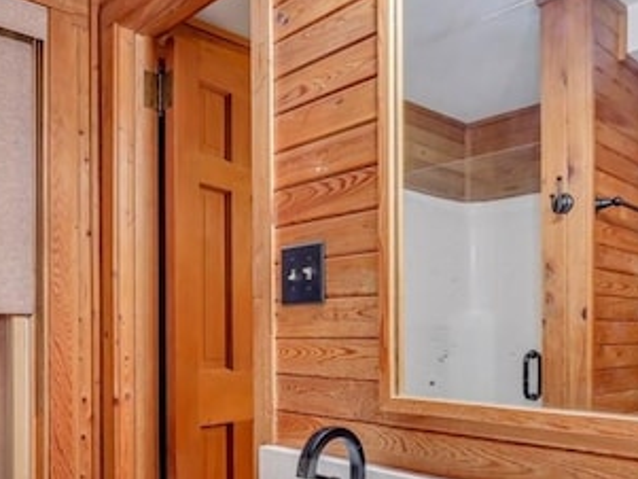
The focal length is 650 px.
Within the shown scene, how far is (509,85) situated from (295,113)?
0.46m

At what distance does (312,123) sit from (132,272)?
99cm

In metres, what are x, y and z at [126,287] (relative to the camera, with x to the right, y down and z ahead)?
(-0.65, 0.16, 2.12)

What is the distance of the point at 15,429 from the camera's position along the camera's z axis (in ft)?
6.57

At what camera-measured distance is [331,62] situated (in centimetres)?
142

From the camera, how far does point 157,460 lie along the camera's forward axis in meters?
2.12

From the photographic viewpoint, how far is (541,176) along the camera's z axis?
1.17m

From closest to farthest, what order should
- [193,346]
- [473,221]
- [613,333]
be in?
[613,333]
[473,221]
[193,346]

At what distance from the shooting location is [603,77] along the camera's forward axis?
3.66ft

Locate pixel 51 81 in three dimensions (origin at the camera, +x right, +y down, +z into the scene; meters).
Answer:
(-0.88, -0.51, 2.15)

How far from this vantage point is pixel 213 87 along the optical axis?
8.03 ft

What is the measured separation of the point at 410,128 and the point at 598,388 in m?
0.59

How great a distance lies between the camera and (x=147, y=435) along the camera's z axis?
2.10m

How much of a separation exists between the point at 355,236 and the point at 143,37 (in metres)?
1.29

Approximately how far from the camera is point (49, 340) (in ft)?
6.71

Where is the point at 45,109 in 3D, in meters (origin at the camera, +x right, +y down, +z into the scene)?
(-0.90, -0.42, 2.13)

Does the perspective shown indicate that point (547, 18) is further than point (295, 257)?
No

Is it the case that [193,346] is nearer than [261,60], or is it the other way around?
[261,60]

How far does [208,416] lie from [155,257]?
59 centimetres

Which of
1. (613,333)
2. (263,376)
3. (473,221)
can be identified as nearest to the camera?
(613,333)

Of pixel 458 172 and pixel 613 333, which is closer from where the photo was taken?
pixel 613 333

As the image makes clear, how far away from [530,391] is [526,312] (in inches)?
5.6

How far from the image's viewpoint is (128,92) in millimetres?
2203
